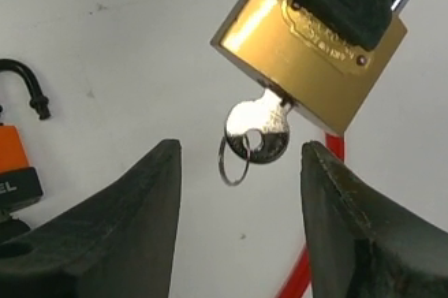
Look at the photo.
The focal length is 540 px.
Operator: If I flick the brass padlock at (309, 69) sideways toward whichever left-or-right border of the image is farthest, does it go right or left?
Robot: left
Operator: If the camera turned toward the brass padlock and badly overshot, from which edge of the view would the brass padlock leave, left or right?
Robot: left
